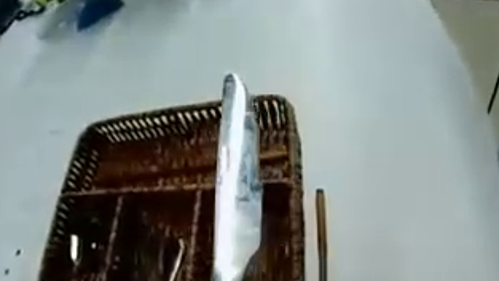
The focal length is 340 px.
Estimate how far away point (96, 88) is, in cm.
51.5
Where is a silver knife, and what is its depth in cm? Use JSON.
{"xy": [238, 184], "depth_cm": 13.5}
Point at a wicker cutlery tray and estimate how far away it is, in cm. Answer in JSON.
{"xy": [136, 195], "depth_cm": 32.6}
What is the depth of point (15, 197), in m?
0.447
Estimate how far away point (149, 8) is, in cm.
61.2
